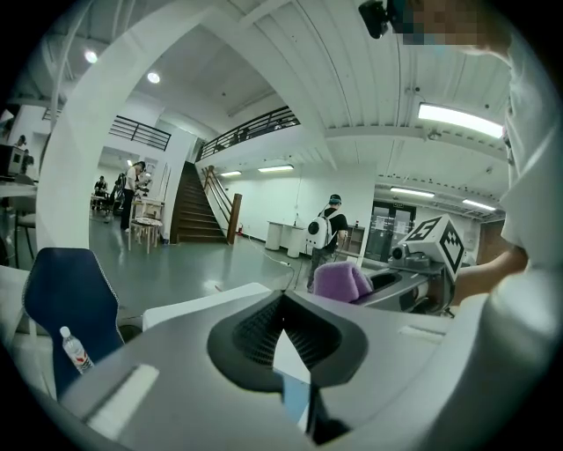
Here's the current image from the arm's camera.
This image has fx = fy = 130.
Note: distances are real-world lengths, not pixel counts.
line length point (205, 218) to point (288, 253): 236 cm
depth to point (277, 180): 386 cm
point (315, 157) distance from lens: 312 cm
